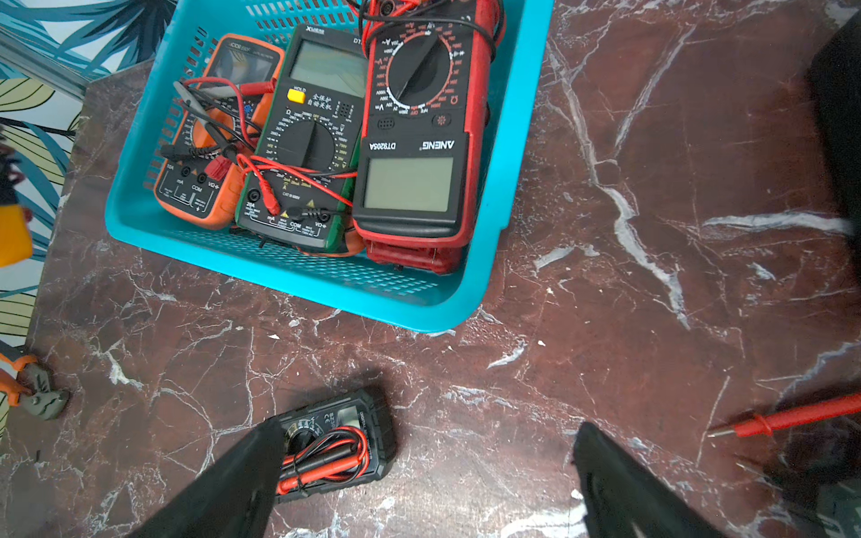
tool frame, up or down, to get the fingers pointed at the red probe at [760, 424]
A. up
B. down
B. down
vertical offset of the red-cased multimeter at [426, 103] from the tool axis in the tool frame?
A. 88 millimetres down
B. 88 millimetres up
B. 88 millimetres up
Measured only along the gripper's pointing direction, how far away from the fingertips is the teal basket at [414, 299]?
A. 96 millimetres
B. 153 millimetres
A. 96 millimetres
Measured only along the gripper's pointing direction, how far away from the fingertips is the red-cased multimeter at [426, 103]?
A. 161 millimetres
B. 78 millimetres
A. 161 millimetres
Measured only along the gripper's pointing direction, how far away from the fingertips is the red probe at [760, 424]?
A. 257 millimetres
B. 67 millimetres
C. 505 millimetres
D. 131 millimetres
B. 67 millimetres
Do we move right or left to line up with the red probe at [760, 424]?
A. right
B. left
A. right
